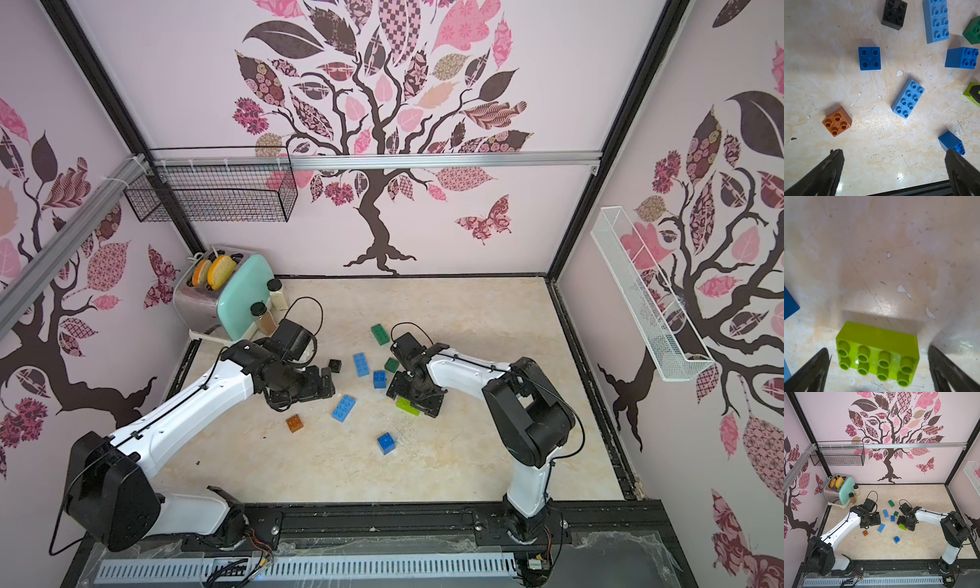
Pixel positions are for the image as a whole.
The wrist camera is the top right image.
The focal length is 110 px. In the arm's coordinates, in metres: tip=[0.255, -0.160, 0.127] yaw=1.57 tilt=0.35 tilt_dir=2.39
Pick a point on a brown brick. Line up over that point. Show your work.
Brown brick: at (837, 121)
Going straight down, the gripper lands at: (878, 109)
Error right in the picture ~ -0.066 m
Error up in the picture ~ -0.005 m
Picture right, in the arm's axes = (cos(yaw), sin(yaw)) = (cos(1.57), sin(1.57)) = (0.001, 1.000)
Picture up, in the arm's axes = (-sin(yaw), cos(yaw)) = (-1.000, 0.001)
Move = error right * picture right + error up * picture up = -0.066 * (0.001, 1.000) + (-0.005) * (-1.000, 0.001) = (0.005, -0.066) m
Goal = tip + move = (0.255, -0.160) + (0.005, -0.066) = (0.260, -0.226) m
Distance to move = sqrt(0.005**2 + (-0.066)**2) = 0.066 m
Lined up before moving (within 0.02 m)? 0.066 >= 0.02, so no
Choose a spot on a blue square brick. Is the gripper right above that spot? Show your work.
Blue square brick: at (869, 58)
Going straight down, the gripper lands at: (878, 109)
Error right in the picture ~ -0.013 m
Error up in the picture ~ 0.083 m
Picture right, in the arm's axes = (cos(yaw), sin(yaw)) = (cos(1.57), sin(1.57)) = (0.001, 1.000)
Picture up, in the arm's axes = (-sin(yaw), cos(yaw)) = (-1.000, 0.001)
Move = error right * picture right + error up * picture up = -0.013 * (0.001, 1.000) + 0.083 * (-1.000, 0.001) = (-0.083, -0.013) m
Goal = tip + move = (0.255, -0.160) + (-0.083, -0.013) = (0.172, -0.173) m
Distance to move = sqrt((-0.083)**2 + (-0.013)**2) = 0.084 m
Lined up (within 0.02 m)? 0.084 >= 0.02, so no
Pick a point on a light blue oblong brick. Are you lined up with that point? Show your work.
Light blue oblong brick: at (908, 98)
Going straight down, the gripper lands at: (878, 109)
Error right in the picture ~ 0.051 m
Error up in the picture ~ 0.020 m
Picture right, in the arm's axes = (cos(yaw), sin(yaw)) = (cos(1.57), sin(1.57)) = (0.001, 1.000)
Picture up, in the arm's axes = (-sin(yaw), cos(yaw)) = (-1.000, 0.001)
Move = error right * picture right + error up * picture up = 0.051 * (0.001, 1.000) + 0.020 * (-1.000, 0.001) = (-0.020, 0.051) m
Goal = tip + move = (0.255, -0.160) + (-0.020, 0.051) = (0.235, -0.109) m
Distance to move = sqrt((-0.020)**2 + 0.051**2) = 0.055 m
Lined up (within 0.02 m)? 0.055 >= 0.02, so no
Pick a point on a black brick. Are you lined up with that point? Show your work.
Black brick: at (894, 14)
Going straight down, the gripper lands at: (878, 109)
Error right in the picture ~ 0.026 m
Error up in the picture ~ 0.140 m
Picture right, in the arm's axes = (cos(yaw), sin(yaw)) = (cos(1.57), sin(1.57)) = (0.001, 1.000)
Picture up, in the arm's axes = (-sin(yaw), cos(yaw)) = (-1.000, 0.001)
Move = error right * picture right + error up * picture up = 0.026 * (0.001, 1.000) + 0.140 * (-1.000, 0.001) = (-0.140, 0.026) m
Goal = tip + move = (0.255, -0.160) + (-0.140, 0.026) = (0.115, -0.134) m
Distance to move = sqrt((-0.140)**2 + 0.026**2) = 0.142 m
Lined up (within 0.02 m)? 0.142 >= 0.02, so no
